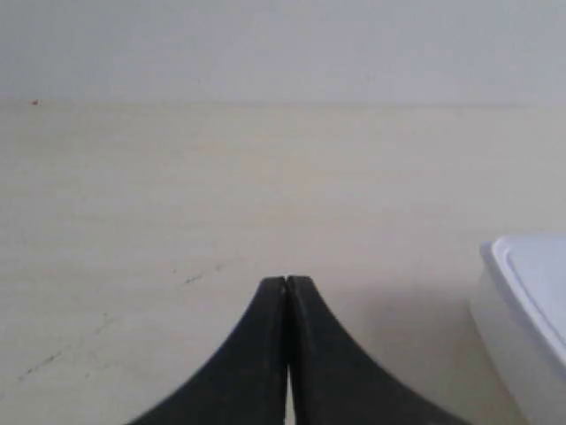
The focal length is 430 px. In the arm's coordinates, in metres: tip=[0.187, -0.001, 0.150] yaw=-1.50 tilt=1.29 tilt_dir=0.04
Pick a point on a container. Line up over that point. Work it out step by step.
Container: pixel (531, 319)
Where the gripper would land: below the image
Offset right in the image ~ 0.168 m
Offset up in the image ~ 0.095 m
Image right, in the arm's axes = (cos(yaw), sin(yaw)) = (cos(-1.50), sin(-1.50)) = (0.071, -0.997)
Image up, in the arm's axes = (-sin(yaw), cos(yaw)) = (0.997, 0.071)
Move = offset right * image right + offset up * image up = 0.168 * (0.071, -0.997) + 0.095 * (0.997, 0.071) = (0.107, -0.161) m
Goal = tip + move = (0.187, -0.001) + (0.107, -0.161) = (0.294, -0.162) m
Length of the move = sqrt(0.107**2 + (-0.161)**2) = 0.193 m
Lined up to begin with (within 0.02 m)? 0.193 >= 0.02, so no
